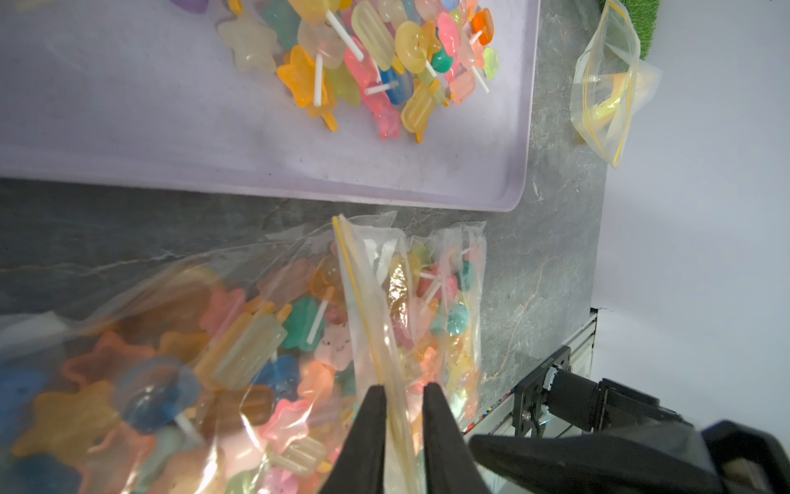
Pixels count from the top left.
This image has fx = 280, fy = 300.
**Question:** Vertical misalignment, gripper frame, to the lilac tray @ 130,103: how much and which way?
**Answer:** 85 millimetres up

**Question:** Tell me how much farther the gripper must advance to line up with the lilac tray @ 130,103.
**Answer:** 38 millimetres

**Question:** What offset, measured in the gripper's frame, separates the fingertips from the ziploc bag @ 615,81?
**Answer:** 267 millimetres to the right; 101 millimetres up; 323 millimetres forward

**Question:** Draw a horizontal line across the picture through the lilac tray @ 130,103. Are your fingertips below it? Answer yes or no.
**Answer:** Yes

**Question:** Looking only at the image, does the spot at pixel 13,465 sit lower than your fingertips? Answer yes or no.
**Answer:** Yes

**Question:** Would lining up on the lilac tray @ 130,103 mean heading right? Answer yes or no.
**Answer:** No

